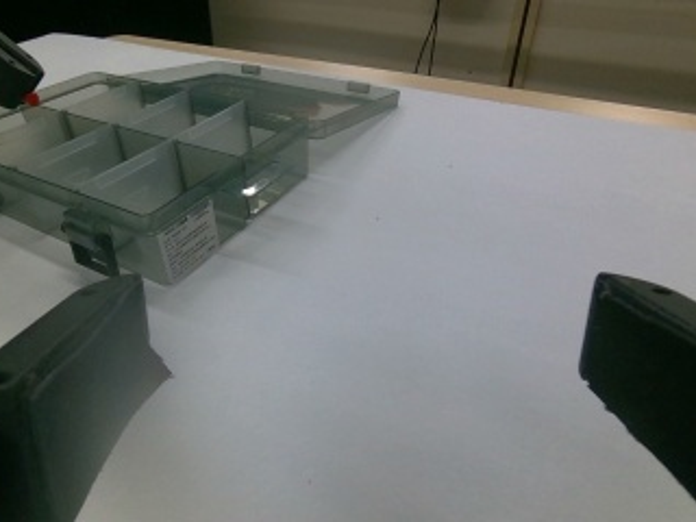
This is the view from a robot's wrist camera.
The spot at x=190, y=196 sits 21 centimeters from the camera.
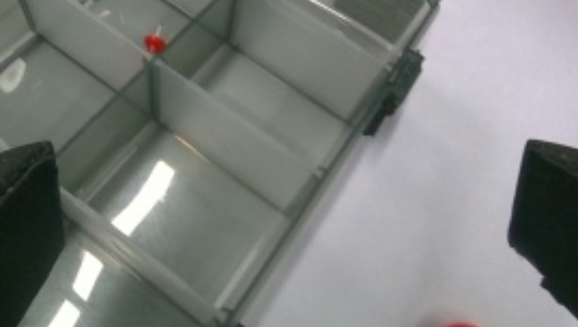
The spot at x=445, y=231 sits 19 centimeters from the camera.
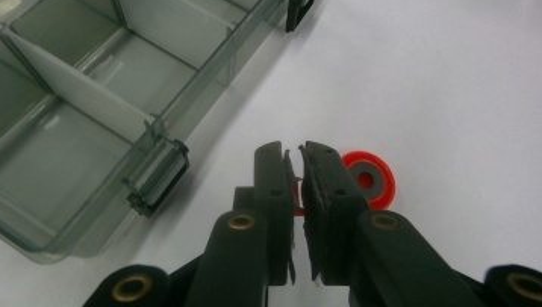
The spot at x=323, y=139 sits 16 centimeters from the camera.
